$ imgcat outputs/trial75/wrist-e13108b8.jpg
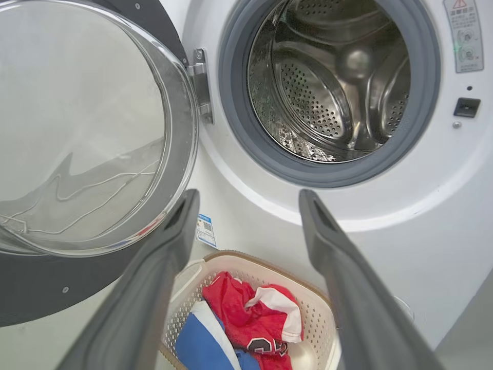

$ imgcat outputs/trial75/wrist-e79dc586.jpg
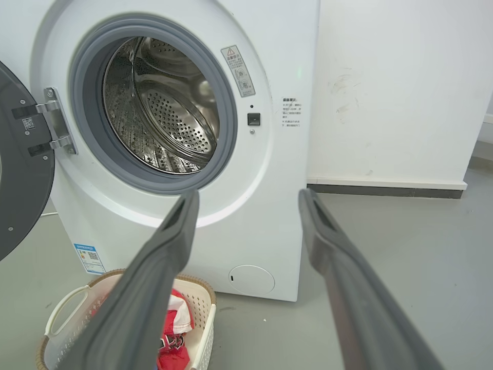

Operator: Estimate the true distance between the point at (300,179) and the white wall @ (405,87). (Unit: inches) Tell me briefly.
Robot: Just about 27.7 inches.
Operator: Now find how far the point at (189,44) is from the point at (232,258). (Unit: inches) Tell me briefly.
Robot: That's roughly 17.5 inches.
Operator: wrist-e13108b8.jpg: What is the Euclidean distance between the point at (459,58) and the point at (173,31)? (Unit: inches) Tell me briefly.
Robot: I'd say 15.9 inches.
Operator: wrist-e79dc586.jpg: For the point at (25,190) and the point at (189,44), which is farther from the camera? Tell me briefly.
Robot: I'd go with the point at (25,190).
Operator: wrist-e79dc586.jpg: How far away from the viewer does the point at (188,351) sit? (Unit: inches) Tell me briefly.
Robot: It's about 21.6 inches away.
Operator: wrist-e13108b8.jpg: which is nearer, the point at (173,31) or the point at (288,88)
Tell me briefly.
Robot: The point at (173,31), by the look of it.
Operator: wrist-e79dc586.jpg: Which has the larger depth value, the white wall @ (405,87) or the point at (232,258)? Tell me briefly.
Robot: Looks like the white wall @ (405,87).
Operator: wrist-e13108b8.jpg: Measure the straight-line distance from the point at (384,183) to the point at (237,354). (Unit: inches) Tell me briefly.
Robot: approx 14.9 inches
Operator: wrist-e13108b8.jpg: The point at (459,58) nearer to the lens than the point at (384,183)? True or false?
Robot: true
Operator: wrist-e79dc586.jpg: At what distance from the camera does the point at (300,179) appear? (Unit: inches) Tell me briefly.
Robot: About 18.2 inches.
